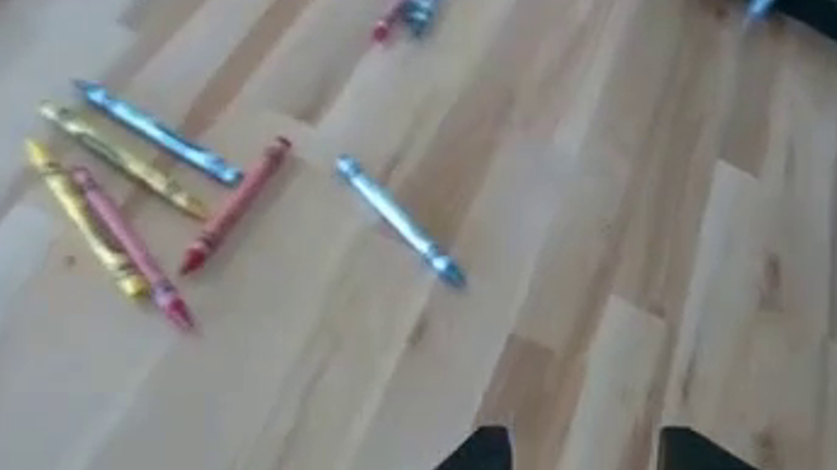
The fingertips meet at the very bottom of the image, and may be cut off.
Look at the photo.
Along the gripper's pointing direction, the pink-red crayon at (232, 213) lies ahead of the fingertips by 11 inches.
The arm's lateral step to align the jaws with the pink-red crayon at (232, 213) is 6 inches to the left.
